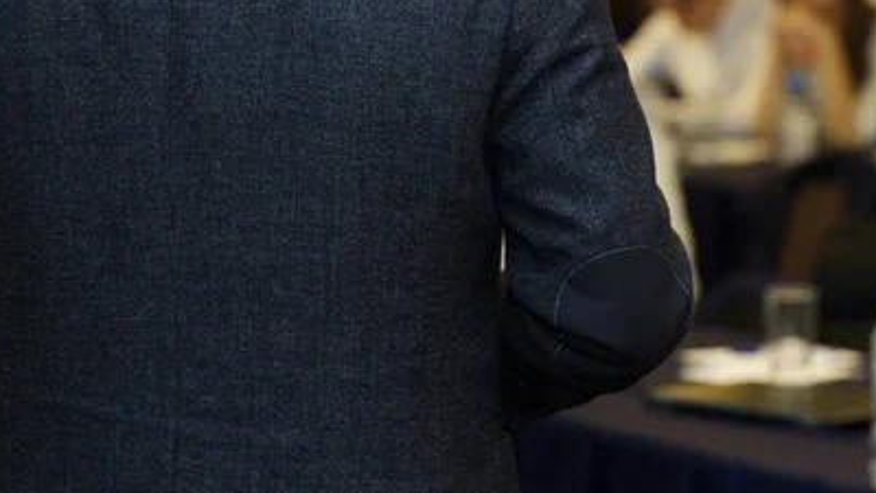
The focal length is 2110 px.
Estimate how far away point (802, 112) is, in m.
7.13
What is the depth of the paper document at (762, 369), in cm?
341.6
